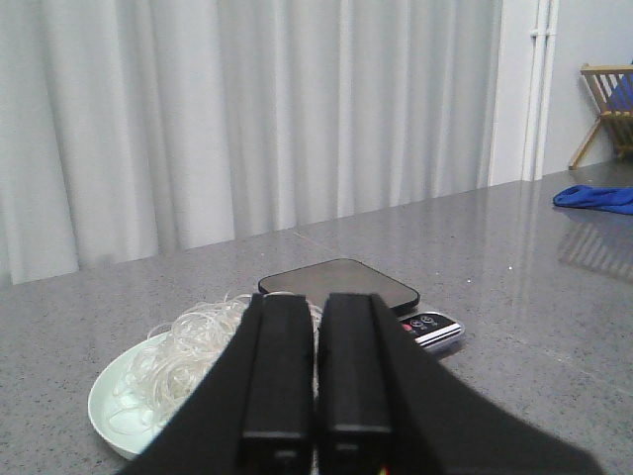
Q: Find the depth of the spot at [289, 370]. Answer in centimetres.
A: About 9 cm
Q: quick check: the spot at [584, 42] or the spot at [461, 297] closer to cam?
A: The spot at [461, 297]
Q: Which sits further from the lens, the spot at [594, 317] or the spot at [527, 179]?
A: The spot at [527, 179]
